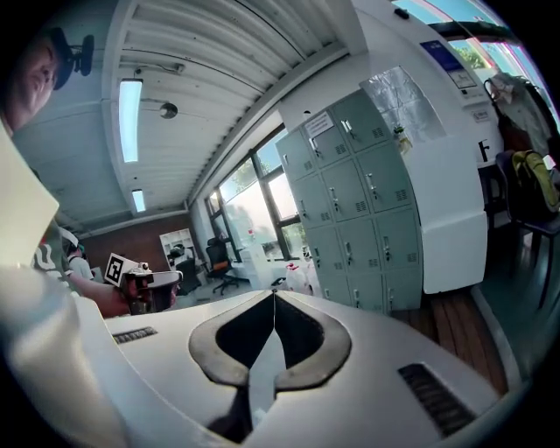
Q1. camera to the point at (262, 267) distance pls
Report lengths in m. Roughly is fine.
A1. 2.01 m

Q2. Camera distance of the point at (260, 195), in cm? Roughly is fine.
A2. 248 cm

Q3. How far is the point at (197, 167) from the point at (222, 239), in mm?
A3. 1984 mm

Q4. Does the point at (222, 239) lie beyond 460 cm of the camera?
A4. No

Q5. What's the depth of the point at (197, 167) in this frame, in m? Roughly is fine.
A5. 2.65 m

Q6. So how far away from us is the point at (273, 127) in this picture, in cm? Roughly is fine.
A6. 189 cm

